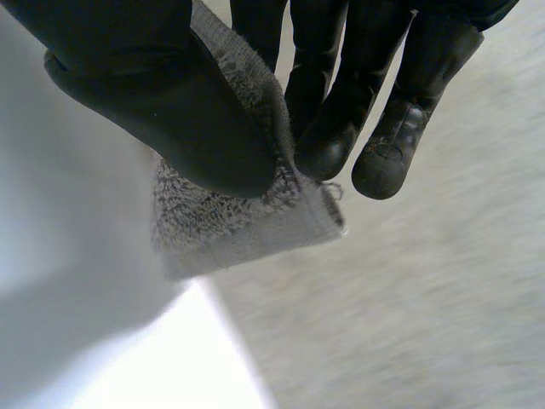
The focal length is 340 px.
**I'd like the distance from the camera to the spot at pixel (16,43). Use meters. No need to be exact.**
0.49

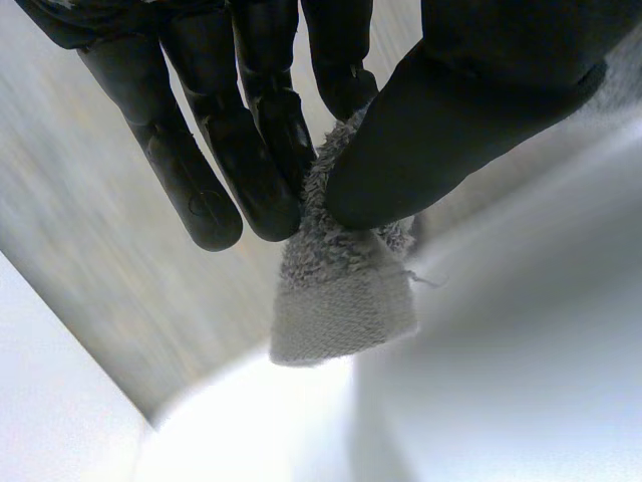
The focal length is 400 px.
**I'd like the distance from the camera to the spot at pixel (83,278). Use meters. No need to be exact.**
0.52

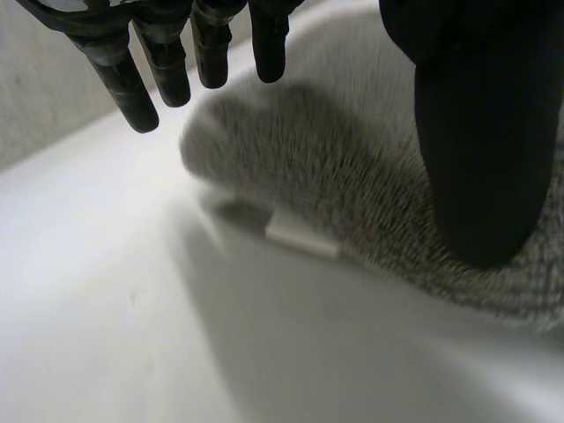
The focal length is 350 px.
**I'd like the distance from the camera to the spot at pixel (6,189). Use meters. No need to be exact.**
0.51

